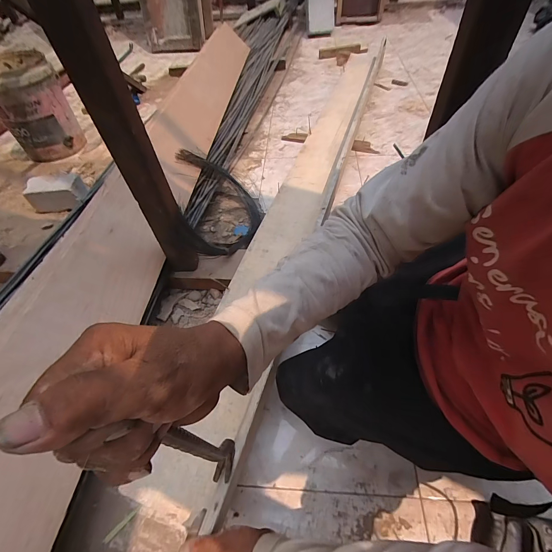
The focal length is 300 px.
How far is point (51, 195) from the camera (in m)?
1.124
